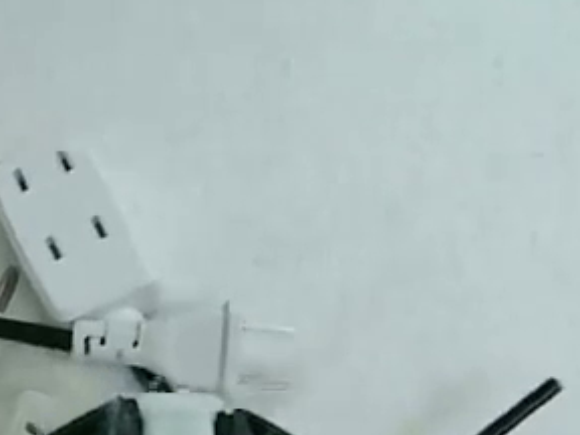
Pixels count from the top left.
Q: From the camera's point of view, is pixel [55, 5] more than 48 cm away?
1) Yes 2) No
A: 2)
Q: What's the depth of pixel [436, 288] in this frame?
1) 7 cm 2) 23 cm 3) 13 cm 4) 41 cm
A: 2)
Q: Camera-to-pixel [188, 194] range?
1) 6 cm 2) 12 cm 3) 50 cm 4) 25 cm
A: 4)
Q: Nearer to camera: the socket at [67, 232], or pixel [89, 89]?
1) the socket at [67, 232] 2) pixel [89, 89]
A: 1)
